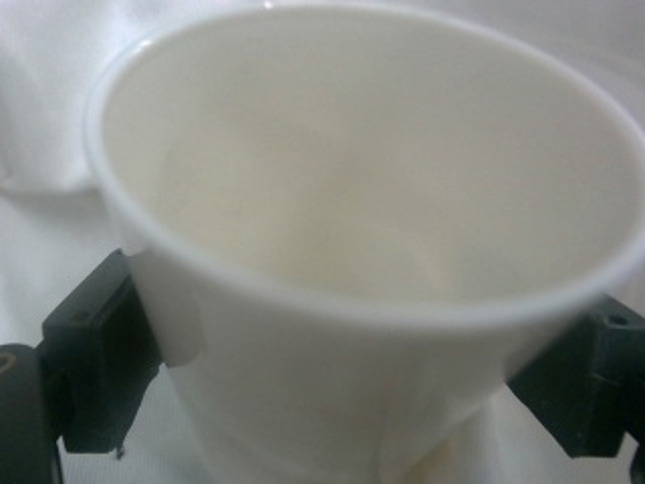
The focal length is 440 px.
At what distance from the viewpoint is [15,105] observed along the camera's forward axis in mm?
118

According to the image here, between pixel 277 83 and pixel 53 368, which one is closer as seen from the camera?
pixel 53 368

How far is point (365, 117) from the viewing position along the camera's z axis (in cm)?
14.0

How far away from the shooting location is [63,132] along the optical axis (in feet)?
0.391

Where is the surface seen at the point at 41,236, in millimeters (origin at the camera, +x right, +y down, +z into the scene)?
(-97, -2, 143)

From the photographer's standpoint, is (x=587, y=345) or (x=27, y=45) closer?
(x=587, y=345)

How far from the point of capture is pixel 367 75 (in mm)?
131

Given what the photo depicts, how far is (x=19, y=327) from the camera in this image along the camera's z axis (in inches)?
4.67

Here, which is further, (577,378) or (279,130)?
(279,130)

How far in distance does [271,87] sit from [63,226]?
0.086m

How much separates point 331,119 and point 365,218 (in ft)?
0.118

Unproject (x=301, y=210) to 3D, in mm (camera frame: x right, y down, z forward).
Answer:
(-8, -11, 152)

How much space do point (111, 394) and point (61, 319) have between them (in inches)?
0.57

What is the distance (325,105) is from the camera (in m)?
0.137

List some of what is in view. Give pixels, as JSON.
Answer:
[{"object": "white paper cup", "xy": [377, 251]}]

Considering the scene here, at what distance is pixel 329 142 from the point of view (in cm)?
14.5

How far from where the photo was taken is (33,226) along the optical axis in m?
0.143
